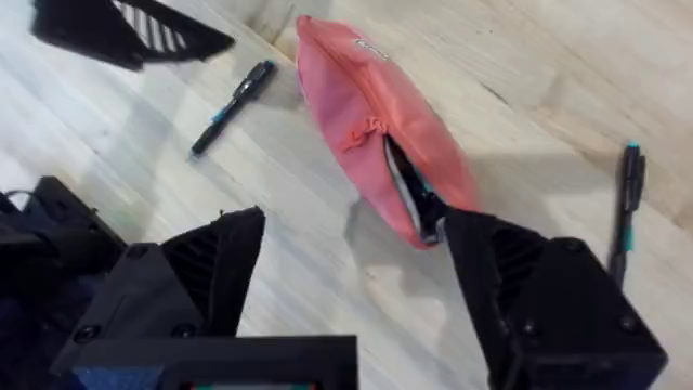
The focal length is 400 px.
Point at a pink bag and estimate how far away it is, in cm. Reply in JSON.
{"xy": [393, 145], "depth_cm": 30.2}
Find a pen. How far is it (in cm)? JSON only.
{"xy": [253, 82], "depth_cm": 40.9}
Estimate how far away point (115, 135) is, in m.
0.465
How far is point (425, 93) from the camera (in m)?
0.377
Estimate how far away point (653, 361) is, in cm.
9.8
